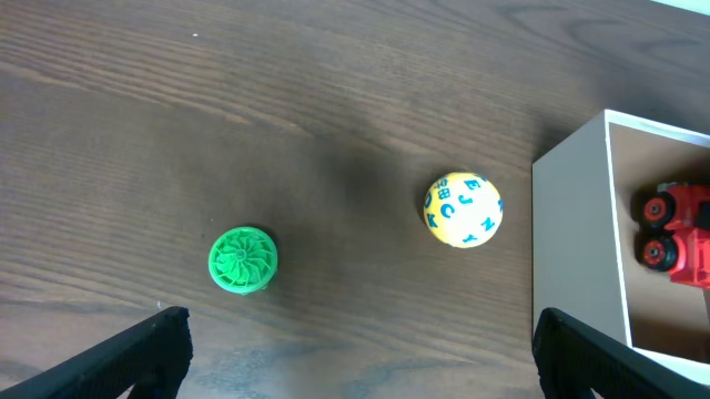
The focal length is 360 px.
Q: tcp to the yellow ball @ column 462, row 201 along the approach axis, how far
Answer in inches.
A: About 7.2 in
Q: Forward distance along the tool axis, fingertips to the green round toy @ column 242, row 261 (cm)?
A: About 15.6 cm
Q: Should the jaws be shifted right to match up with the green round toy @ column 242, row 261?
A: No
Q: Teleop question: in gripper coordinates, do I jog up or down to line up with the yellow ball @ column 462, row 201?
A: Down
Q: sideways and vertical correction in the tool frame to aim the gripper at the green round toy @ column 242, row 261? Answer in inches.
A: Left 3.5 in and down 3.6 in
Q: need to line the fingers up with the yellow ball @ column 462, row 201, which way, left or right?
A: Right
